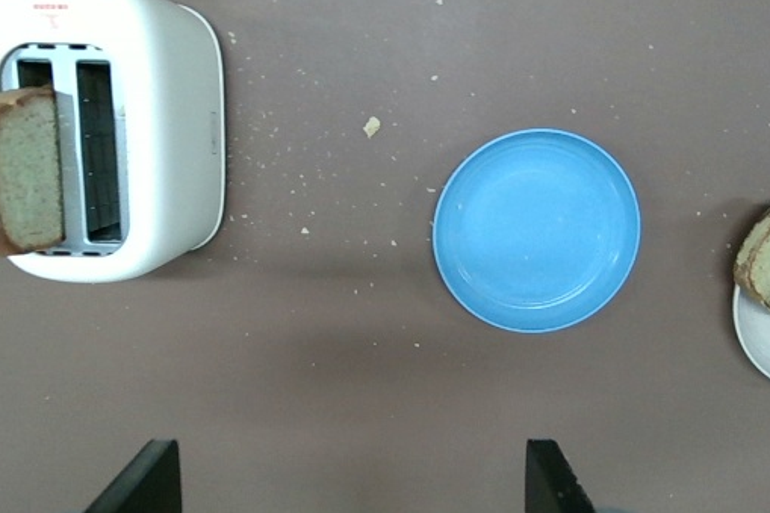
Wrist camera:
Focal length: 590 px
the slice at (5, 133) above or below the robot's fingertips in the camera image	above
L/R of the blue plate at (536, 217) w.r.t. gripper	right
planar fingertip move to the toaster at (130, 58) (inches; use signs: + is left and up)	+6.7, +6.3
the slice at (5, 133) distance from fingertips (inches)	12.7
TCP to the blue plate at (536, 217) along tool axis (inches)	16.4
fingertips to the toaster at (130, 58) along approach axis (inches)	9.9
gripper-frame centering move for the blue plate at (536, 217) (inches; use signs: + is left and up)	-5.9, +1.5
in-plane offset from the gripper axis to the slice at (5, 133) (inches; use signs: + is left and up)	+9.0, +4.1
